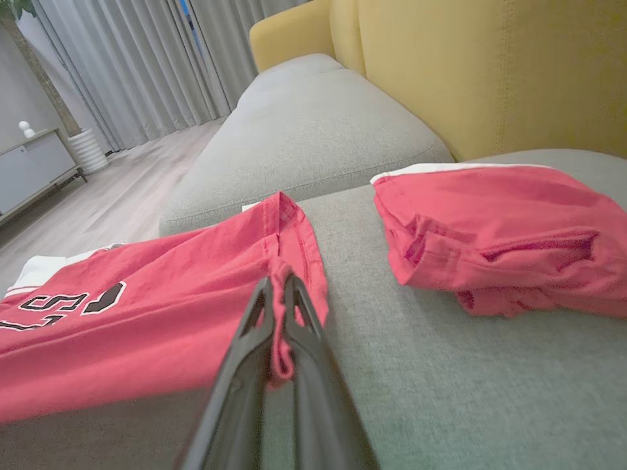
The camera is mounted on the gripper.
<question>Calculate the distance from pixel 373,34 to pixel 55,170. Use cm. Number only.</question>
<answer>259</answer>
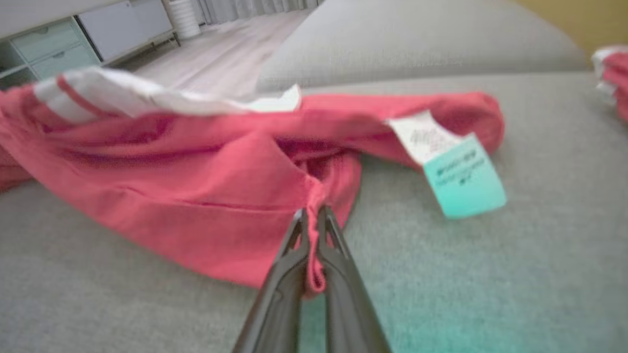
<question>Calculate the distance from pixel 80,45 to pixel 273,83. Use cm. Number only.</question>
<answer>212</answer>
